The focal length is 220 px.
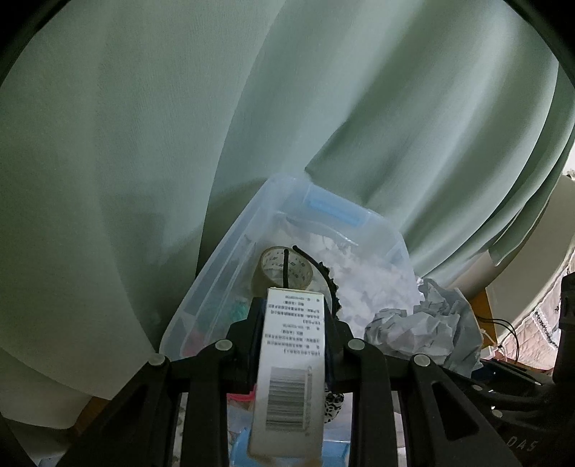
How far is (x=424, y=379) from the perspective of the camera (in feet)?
0.170

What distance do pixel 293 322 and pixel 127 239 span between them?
0.151 meters

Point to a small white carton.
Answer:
[293, 366]

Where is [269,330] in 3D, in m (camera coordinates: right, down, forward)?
(-0.007, 0.032, 0.081)

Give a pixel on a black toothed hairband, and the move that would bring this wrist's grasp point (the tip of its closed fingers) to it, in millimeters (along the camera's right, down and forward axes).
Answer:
(323, 273), offset (60, 10, 223)

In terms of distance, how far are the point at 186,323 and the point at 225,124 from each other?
17.9 cm

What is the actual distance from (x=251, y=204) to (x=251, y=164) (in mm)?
136

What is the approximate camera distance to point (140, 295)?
196 millimetres

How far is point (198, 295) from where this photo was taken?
129 mm

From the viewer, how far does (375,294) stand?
41.8 cm

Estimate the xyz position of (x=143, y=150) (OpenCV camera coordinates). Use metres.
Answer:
(-0.099, -0.066, 0.118)

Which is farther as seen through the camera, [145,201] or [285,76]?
[285,76]

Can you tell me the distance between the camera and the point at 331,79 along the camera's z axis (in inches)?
9.32

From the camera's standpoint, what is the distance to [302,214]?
0.322 meters

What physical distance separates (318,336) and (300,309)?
0.044 ft

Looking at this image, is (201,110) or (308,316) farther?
(201,110)

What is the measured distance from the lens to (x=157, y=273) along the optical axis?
21.6 centimetres

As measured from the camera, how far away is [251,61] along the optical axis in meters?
0.146

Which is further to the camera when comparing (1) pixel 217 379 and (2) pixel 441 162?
(2) pixel 441 162
